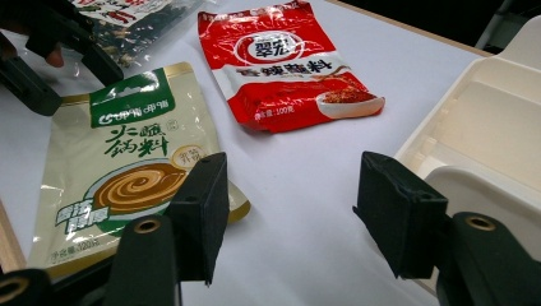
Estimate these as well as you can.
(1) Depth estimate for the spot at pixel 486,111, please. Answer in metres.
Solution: 0.207
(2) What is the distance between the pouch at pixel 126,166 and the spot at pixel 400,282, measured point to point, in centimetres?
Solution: 19.5
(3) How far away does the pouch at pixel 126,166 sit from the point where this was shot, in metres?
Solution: 0.198
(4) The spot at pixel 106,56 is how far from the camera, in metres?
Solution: 0.265
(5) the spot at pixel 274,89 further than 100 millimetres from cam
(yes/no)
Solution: yes
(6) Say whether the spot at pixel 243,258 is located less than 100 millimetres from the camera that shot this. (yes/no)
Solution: no
